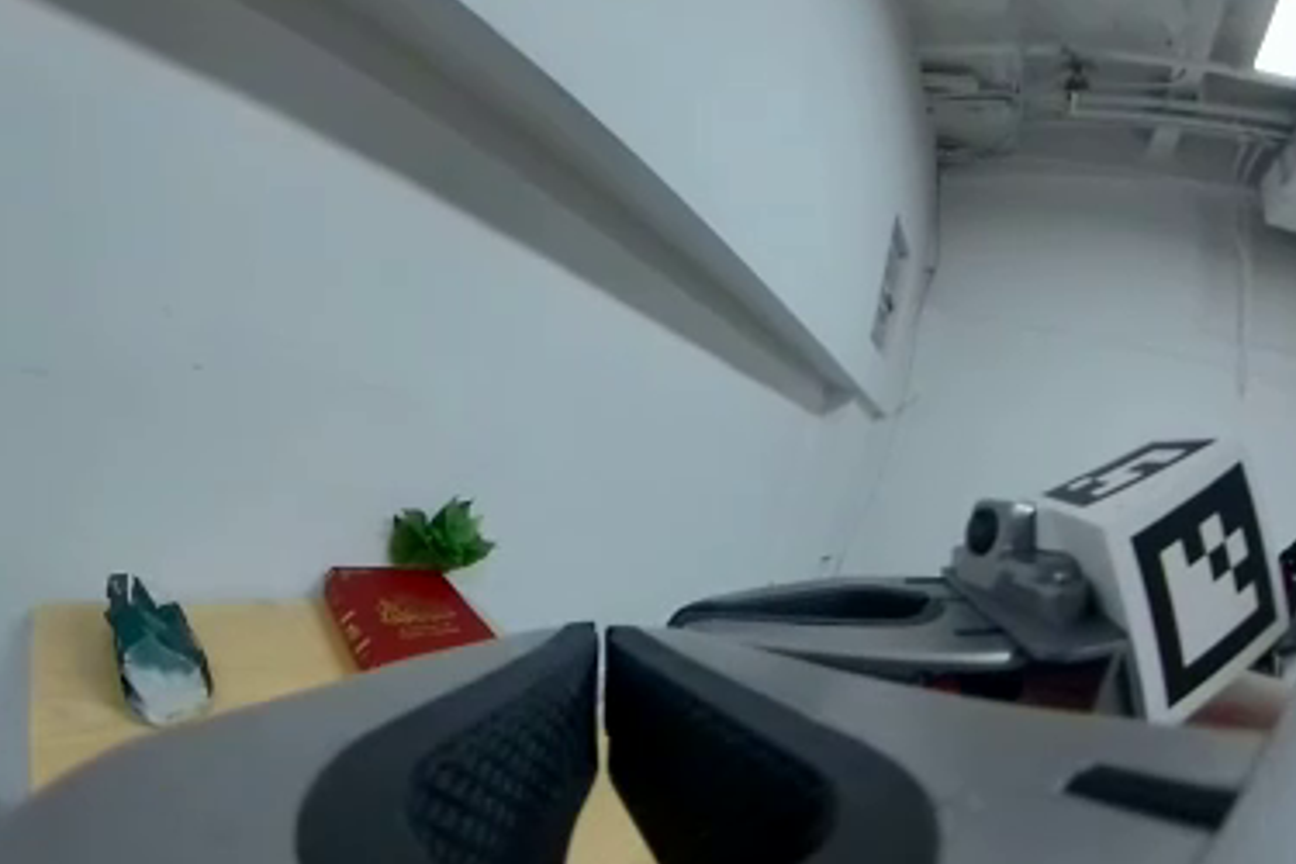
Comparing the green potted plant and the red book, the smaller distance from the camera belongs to the red book.
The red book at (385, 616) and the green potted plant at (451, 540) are 18.9 centimetres apart.
